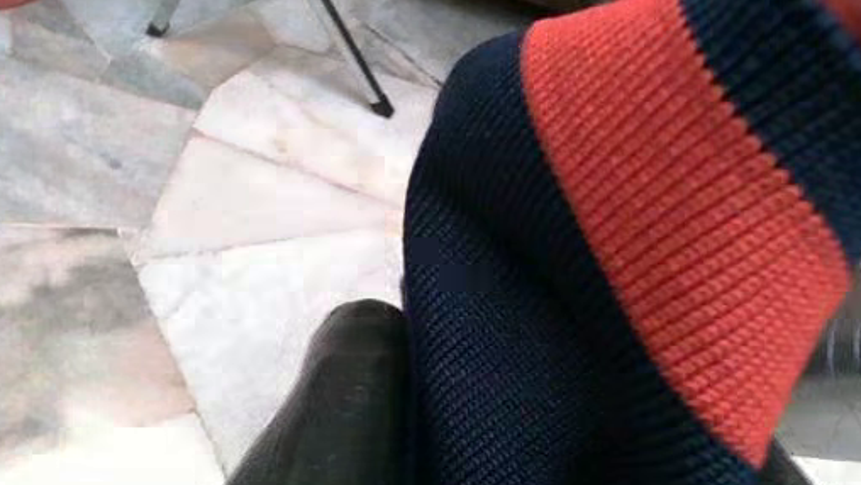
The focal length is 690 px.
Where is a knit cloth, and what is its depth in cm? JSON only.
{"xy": [660, 173], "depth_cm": 5.6}
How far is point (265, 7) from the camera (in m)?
1.188
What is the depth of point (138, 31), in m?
1.118
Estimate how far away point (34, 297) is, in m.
0.859
